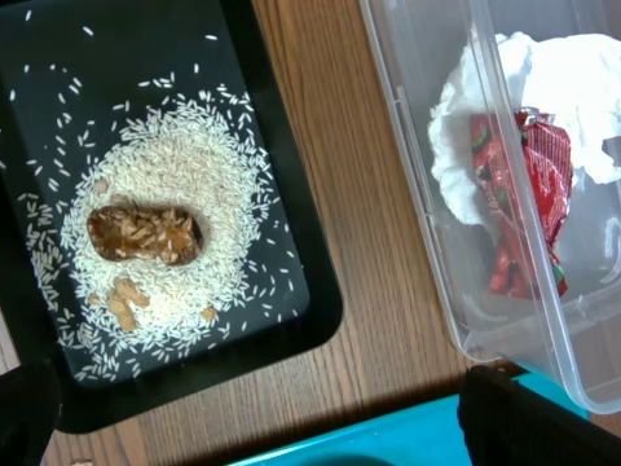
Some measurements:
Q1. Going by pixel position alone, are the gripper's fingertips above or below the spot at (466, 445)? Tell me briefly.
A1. The gripper's fingertips appear above the spot at (466, 445) in the 2D image.

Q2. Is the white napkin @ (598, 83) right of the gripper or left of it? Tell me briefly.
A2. Right for the white napkin.

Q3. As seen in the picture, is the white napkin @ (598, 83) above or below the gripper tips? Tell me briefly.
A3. The white napkin @ (598, 83) appears above the gripper tips in the picture.

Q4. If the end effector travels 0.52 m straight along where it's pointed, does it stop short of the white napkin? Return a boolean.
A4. false

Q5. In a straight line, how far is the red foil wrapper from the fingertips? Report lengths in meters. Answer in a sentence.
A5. The fingertips are 0.261 m from the red foil wrapper.

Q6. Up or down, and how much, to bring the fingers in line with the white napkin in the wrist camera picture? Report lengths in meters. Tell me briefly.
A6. Just 0.038 m up.

